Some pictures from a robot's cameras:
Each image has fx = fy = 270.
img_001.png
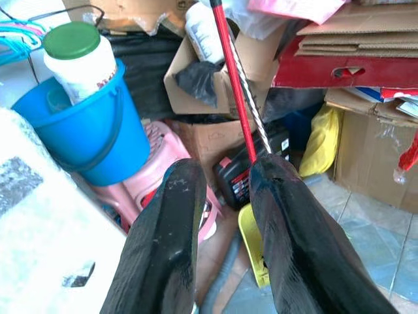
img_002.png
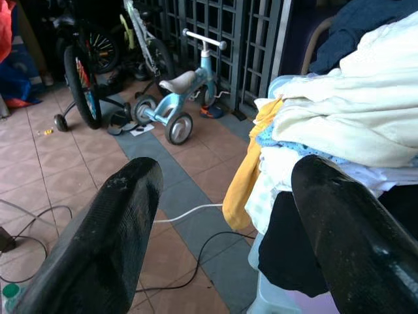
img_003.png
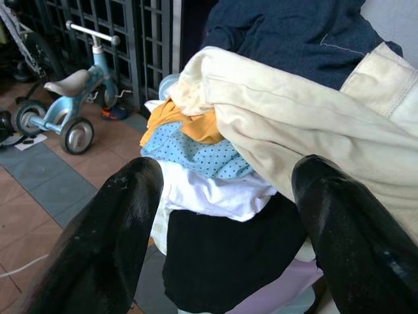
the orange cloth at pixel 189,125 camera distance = 11.9in
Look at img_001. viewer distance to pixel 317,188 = 40.2in
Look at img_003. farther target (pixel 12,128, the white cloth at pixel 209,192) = Pixel 12,128
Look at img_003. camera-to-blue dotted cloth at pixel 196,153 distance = 10.8in
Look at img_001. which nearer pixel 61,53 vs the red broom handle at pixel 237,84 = Pixel 61,53
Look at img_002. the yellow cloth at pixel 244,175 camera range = 18.0in
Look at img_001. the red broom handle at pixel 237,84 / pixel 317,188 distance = 23.1in
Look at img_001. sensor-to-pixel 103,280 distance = 17.3in
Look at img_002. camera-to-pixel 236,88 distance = 58.7in
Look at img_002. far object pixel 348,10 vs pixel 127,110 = Pixel 127,110
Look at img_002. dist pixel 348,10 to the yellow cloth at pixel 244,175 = 11.9in
